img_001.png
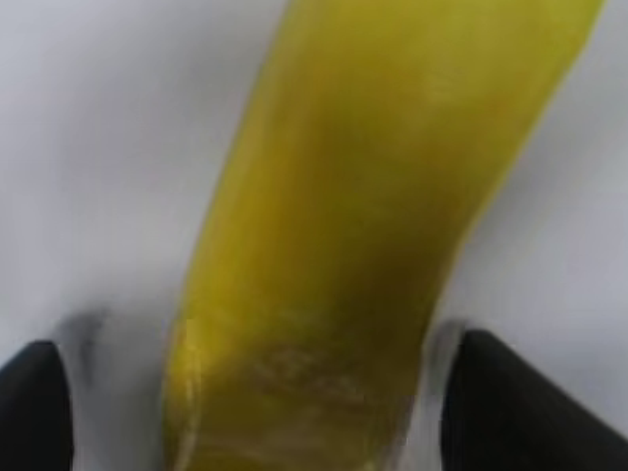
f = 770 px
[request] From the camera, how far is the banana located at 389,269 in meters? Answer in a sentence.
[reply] In this image, the depth of the banana located at 389,269 is roughly 0.119 m.
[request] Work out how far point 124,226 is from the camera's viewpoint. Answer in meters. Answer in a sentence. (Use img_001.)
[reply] The camera's distance to point 124,226 comes out to 0.131 m.
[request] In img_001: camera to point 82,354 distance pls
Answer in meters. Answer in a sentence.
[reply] The image puts point 82,354 at a depth of 0.141 m.
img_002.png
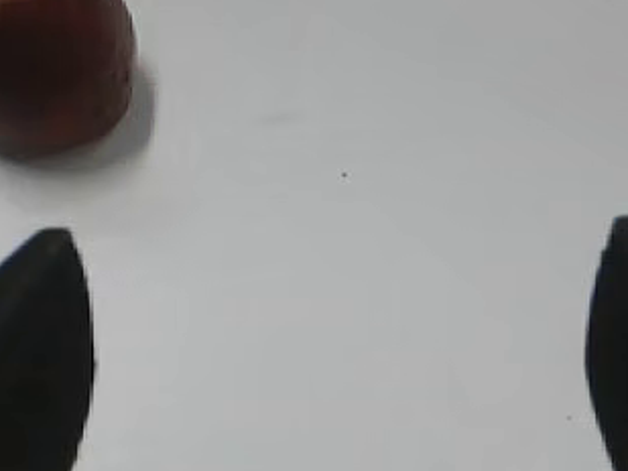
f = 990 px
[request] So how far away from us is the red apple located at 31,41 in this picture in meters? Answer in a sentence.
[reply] The range from the camera to the red apple located at 31,41 is 0.341 m.
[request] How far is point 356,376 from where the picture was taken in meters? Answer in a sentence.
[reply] Point 356,376 sits 0.351 m from the camera.
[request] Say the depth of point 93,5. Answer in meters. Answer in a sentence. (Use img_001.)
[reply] From the lens, point 93,5 is about 0.119 m away.
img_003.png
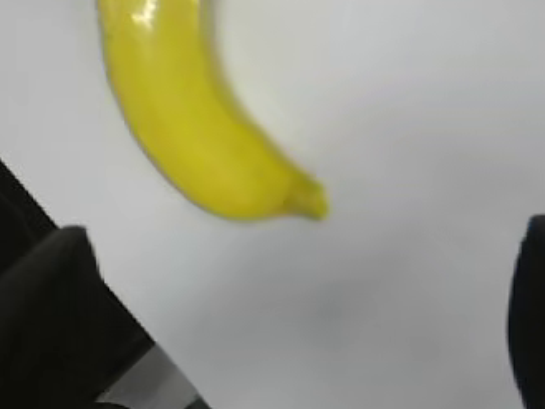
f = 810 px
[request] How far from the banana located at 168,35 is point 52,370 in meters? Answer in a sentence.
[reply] The banana located at 168,35 lies at a distance from point 52,370 of about 0.172 m.
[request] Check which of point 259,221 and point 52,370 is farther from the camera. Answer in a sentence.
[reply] Of point 259,221 and point 52,370, the one sitting further away is point 259,221.
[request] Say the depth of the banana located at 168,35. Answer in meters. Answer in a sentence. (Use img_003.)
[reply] The banana located at 168,35 sits 0.259 m from the camera.
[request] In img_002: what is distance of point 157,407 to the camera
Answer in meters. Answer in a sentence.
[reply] Point 157,407 has a depth from the camera of 0.343 m.
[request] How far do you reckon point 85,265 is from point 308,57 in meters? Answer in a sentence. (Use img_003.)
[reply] The segment joining point 85,265 and point 308,57 has a length of 0.174 m.
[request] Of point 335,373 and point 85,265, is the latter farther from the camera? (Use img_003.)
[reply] no
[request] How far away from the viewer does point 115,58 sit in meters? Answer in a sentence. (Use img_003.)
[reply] The z-distance from the camera to point 115,58 is 0.262 m.
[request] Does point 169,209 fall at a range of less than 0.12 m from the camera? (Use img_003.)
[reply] no
